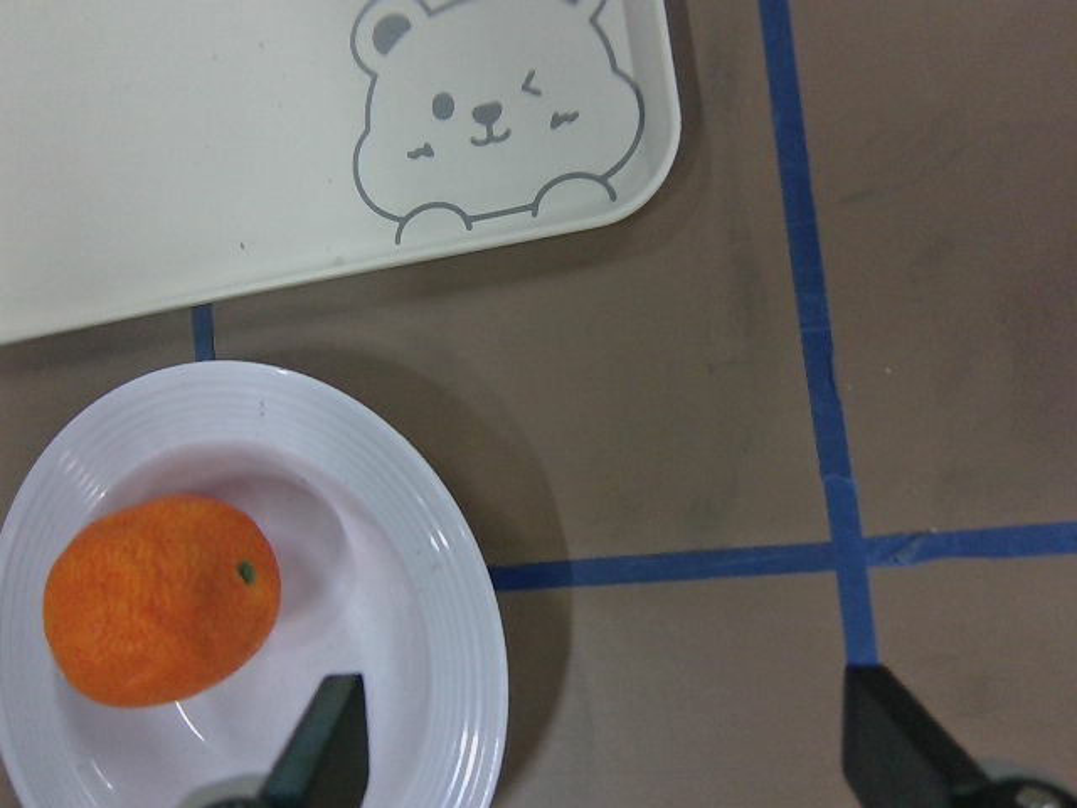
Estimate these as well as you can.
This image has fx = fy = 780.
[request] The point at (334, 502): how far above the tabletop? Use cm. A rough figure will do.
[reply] Its height is 2 centimeters.
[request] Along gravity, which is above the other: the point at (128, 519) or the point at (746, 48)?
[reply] It's the point at (128, 519).
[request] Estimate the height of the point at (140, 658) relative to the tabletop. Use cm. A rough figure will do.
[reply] Its height is 7 centimeters.
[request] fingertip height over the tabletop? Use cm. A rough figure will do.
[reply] The tips are 12 centimeters up.
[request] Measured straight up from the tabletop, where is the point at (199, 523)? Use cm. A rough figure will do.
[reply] Its height is 4 centimeters.
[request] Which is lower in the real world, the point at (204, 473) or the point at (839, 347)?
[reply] It's the point at (839, 347).
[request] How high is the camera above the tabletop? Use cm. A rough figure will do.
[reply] It's 28 centimeters up.
